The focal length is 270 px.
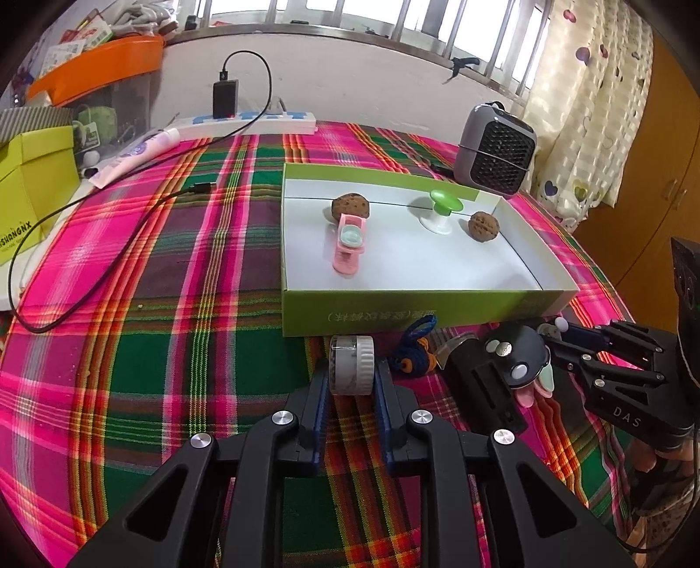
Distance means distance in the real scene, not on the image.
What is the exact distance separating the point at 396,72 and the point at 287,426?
675 mm

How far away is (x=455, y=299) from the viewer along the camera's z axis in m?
0.14

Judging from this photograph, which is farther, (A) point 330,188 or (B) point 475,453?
(A) point 330,188

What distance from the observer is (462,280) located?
0.20 meters

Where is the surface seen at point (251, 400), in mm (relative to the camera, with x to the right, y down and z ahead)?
(-46, 49, 114)

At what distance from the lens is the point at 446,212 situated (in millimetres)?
223

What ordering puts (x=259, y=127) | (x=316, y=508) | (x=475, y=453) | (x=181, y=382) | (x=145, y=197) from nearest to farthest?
(x=475, y=453) → (x=316, y=508) → (x=181, y=382) → (x=145, y=197) → (x=259, y=127)

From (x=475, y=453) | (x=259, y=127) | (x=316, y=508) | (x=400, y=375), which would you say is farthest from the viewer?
(x=259, y=127)

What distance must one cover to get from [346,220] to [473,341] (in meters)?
0.12

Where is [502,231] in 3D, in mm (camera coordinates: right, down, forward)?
(174, -75, 267)

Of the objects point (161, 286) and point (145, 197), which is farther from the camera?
point (145, 197)

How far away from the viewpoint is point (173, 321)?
0.13m

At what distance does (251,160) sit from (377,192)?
6.35 inches

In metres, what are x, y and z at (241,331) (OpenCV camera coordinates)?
(-0.058, 0.018, 0.136)

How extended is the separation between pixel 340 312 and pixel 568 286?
0.691 ft

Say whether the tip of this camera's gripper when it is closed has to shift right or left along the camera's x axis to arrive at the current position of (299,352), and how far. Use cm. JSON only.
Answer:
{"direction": "left", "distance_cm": 2.6}

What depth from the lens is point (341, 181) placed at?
22.3 centimetres

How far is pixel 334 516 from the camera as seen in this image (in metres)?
0.09

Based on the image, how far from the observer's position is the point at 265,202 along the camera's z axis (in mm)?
216

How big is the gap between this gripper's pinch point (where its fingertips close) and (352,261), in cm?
6.8

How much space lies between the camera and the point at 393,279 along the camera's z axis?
7.19 inches

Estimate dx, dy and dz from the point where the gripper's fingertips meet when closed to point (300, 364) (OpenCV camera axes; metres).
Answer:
(-0.025, -0.001, 0.001)

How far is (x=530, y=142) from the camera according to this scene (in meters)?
0.27

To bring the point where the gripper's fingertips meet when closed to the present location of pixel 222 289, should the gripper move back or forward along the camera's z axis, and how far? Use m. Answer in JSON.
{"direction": "forward", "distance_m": 0.020}

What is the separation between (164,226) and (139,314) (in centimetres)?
9.0

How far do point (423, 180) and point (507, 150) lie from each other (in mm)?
177

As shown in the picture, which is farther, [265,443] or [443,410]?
[443,410]
